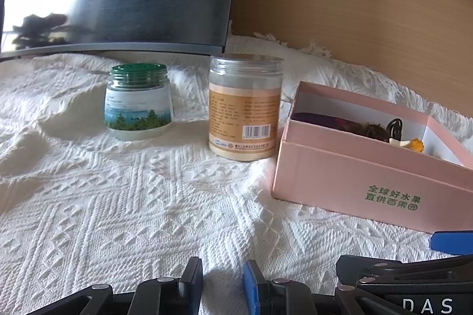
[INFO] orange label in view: Yes
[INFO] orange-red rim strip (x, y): Not in view
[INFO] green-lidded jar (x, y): (138, 101)
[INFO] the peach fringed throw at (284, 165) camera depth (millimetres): Not in view
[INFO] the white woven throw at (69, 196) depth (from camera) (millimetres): 220
